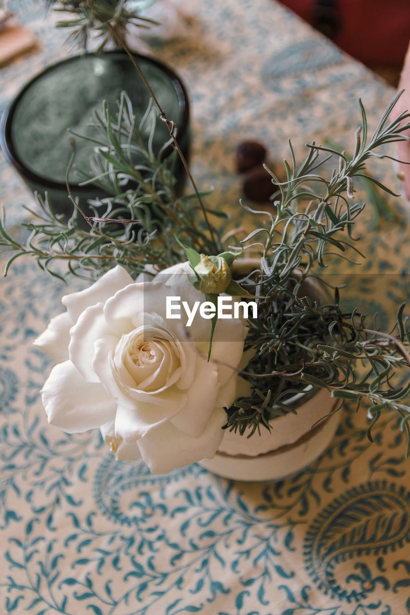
<question>how far away is the white rose @ [142, 369] from the white ceramic vase @ [284, 430]
I need it in centimeters.</question>
<answer>around 9.5 cm</answer>
<question>Give the depth of the white ceramic vase @ [284, 430] relative to the camera. I need it in centimeters.</question>
<answer>around 38.9 cm</answer>
<question>Estimate the true distance between the green leaf @ [213, 318] and the rose petal @ [180, 445]. I need it in centimeters.</question>
<answer>around 6.9 cm</answer>
<question>How far into the scene is the rose petal @ [180, 445], counting from the camera in centimeters?</question>
<answer>around 34.4 cm</answer>
<question>If you measured from the camera, would the surface at [406, 289] or the green leaf @ [213, 318] be closer?</question>
<answer>the green leaf @ [213, 318]</answer>
